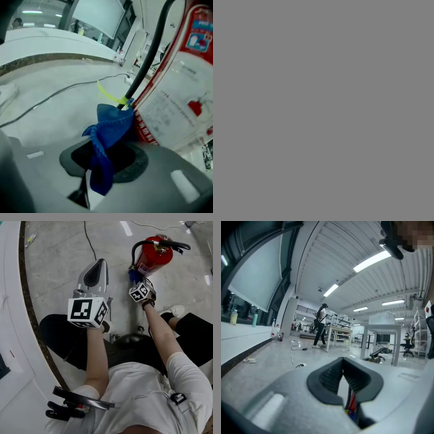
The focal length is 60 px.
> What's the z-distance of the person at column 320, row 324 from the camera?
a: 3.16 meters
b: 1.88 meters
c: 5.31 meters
b
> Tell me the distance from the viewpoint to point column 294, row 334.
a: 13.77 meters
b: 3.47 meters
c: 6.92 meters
b
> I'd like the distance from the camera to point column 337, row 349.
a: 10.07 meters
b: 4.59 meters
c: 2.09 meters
c
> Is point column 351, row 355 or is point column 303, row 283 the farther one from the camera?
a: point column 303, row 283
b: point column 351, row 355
a
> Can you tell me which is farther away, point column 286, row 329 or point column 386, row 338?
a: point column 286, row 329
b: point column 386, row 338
b
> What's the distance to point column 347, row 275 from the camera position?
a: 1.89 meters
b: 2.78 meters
a
